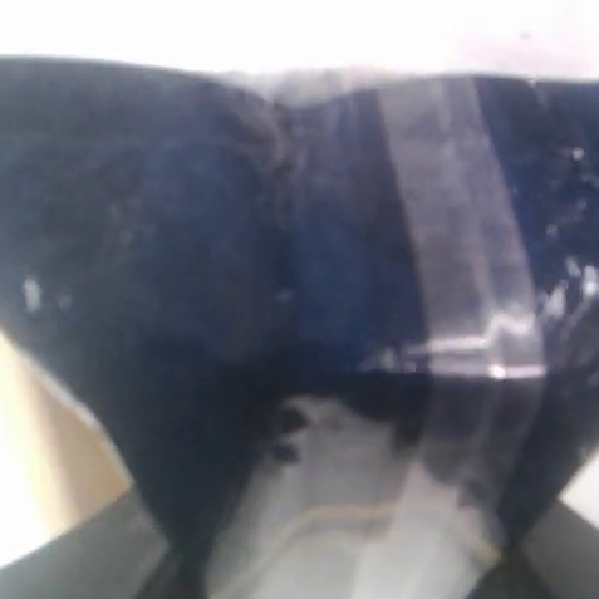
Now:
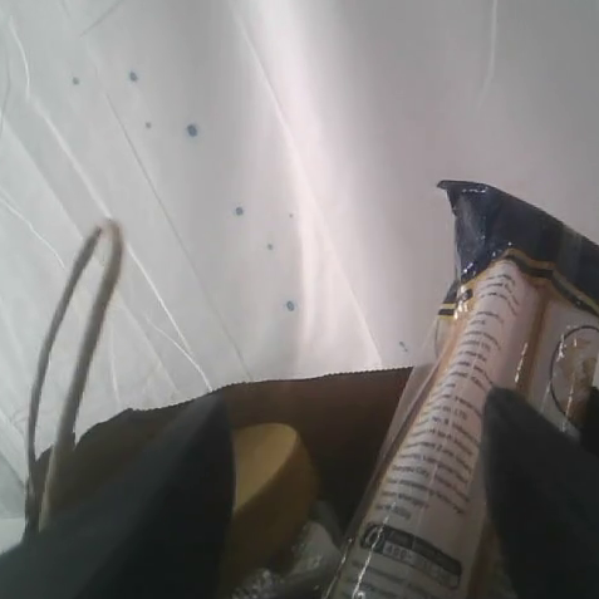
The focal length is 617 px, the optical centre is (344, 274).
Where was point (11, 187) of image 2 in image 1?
out of view
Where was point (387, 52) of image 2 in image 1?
out of view
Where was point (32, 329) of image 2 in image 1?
out of view
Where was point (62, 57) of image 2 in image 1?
out of view
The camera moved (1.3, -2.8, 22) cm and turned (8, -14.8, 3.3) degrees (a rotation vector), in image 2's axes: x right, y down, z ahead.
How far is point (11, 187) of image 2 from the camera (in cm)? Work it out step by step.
Match in image 1: out of view, so can't triangulate
Estimated depth: about 61.6 cm
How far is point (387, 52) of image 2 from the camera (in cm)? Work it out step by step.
Match in image 1: out of view, so can't triangulate
Estimated depth: about 45.8 cm
